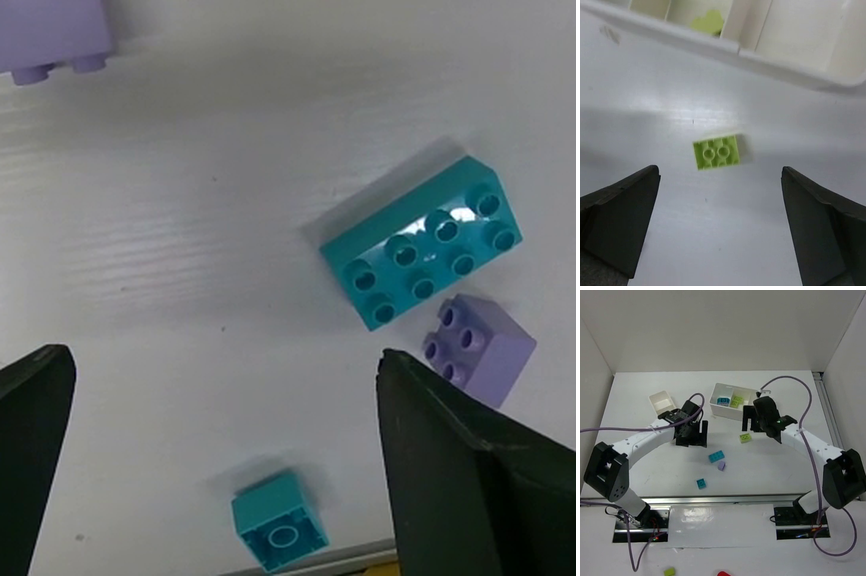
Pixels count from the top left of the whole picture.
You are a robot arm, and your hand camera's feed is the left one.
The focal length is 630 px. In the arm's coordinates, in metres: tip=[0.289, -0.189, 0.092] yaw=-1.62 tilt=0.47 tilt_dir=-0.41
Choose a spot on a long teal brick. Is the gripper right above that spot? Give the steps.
Long teal brick: pixel (425, 243)
Where the gripper would land: (183, 242)
Error right in the image ≈ 0.082 m
Error up in the image ≈ 0.003 m
Image right, in the arm's axes = (cos(yaw), sin(yaw)) = (cos(-1.62), sin(-1.62)) = (-0.049, -0.999)
Image up, in the arm's axes = (-sin(yaw), cos(yaw)) = (0.999, -0.049)
Move = error right × image right + error up × image up = 0.082 × (-0.049, -0.999) + 0.003 × (0.999, -0.049) = (-0.001, -0.082) m
New position = tip + move = (0.289, -0.189) + (-0.001, -0.082) = (0.288, -0.271) m
Distance to move = √((-0.001)² + (-0.082)²) = 0.082 m
Lined up (within 0.02 m)? 0.082 ≥ 0.02, so no
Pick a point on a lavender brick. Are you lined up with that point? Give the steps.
Lavender brick: pixel (478, 346)
Where the gripper would land: (183, 242)
Error right in the image ≈ 0.105 m
Error up in the image ≈ -0.036 m
Image right, in the arm's axes = (cos(yaw), sin(yaw)) = (cos(-1.62), sin(-1.62)) = (-0.049, -0.999)
Image up, in the arm's axes = (-sin(yaw), cos(yaw)) = (0.999, -0.049)
Move = error right × image right + error up × image up = 0.105 × (-0.049, -0.999) + (-0.036) × (0.999, -0.049) = (-0.041, -0.103) m
New position = tip + move = (0.289, -0.189) + (-0.041, -0.103) = (0.248, -0.292) m
Distance to move = √((-0.041)² + (-0.103)²) = 0.111 m
Lined up (within 0.02 m)? 0.111 ≥ 0.02, so no
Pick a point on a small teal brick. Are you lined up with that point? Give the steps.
Small teal brick: pixel (281, 520)
Where the gripper would land: (183, 242)
Error right in the image ≈ 0.037 m
Error up in the image ≈ -0.125 m
Image right, in the arm's axes = (cos(yaw), sin(yaw)) = (cos(-1.62), sin(-1.62)) = (-0.049, -0.999)
Image up, in the arm's axes = (-sin(yaw), cos(yaw)) = (0.999, -0.049)
Move = error right × image right + error up × image up = 0.037 × (-0.049, -0.999) + (-0.125) × (0.999, -0.049) = (-0.127, -0.031) m
New position = tip + move = (0.289, -0.189) + (-0.127, -0.031) = (0.162, -0.220) m
Distance to move = √((-0.127)² + (-0.031)²) = 0.131 m
Lined up (within 0.02 m)? 0.131 ≥ 0.02, so no
